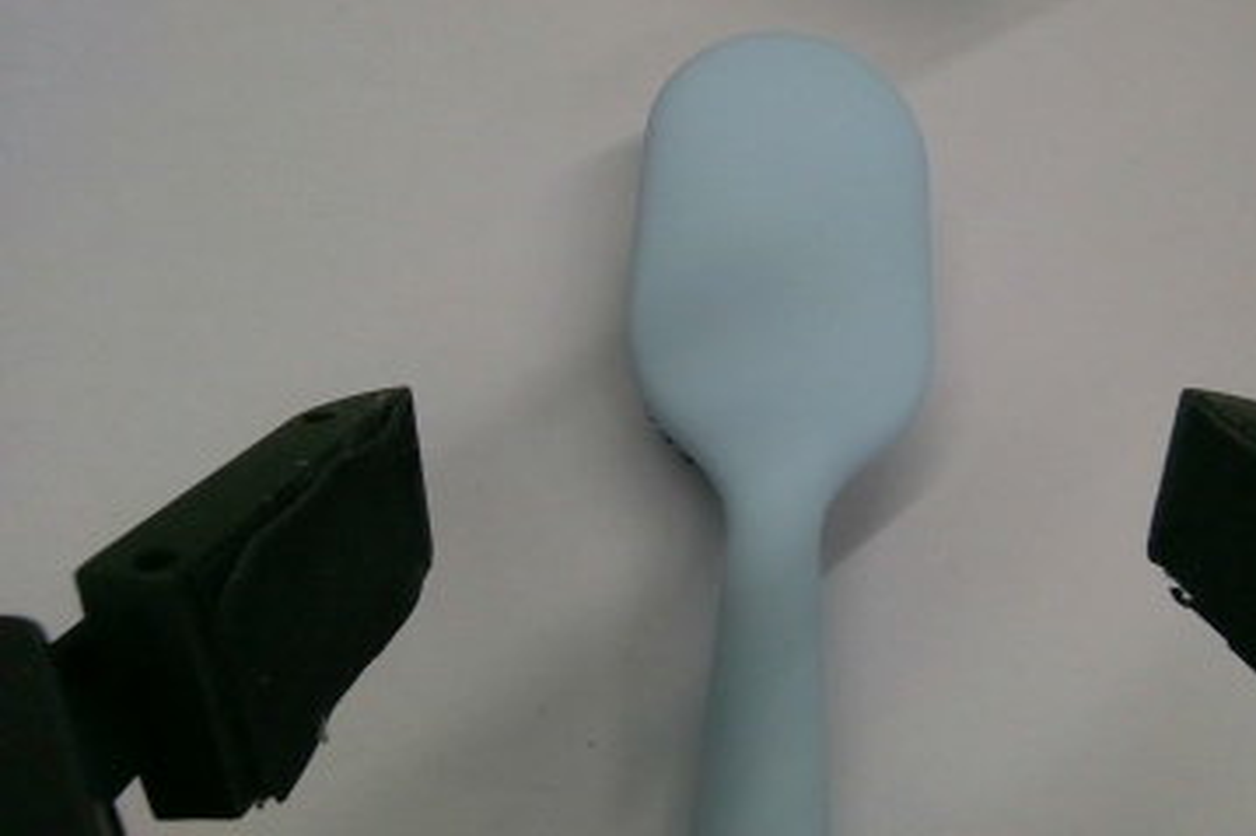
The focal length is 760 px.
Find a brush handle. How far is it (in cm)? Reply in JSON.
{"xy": [764, 785], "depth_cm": 14.2}
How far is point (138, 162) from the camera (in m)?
0.203
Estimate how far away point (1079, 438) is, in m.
0.210
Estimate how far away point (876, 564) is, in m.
0.188
